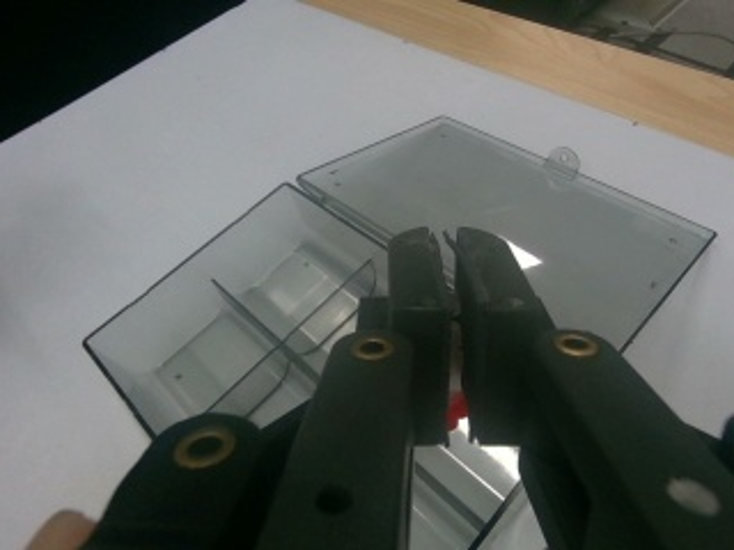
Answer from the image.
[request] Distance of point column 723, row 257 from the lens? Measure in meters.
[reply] around 0.233 m
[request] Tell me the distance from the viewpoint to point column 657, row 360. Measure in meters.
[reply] around 0.213 m
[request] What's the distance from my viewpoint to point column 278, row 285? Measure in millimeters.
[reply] around 282 mm
